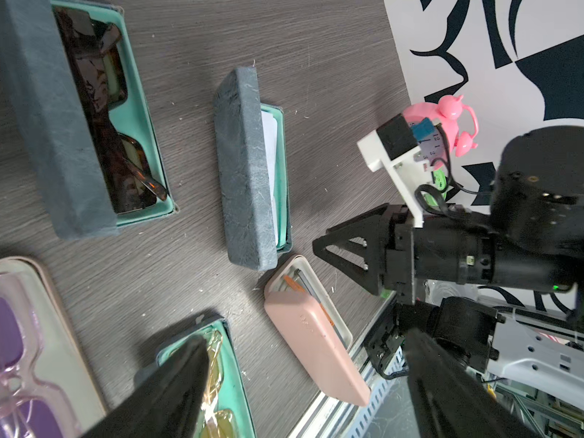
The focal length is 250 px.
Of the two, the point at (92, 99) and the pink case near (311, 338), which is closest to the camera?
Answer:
The point at (92, 99).
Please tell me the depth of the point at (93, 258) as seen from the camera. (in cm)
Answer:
20.9 cm.
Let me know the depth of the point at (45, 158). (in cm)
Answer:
14.7 cm.
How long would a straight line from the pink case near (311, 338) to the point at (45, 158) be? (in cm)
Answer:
24.8 cm.
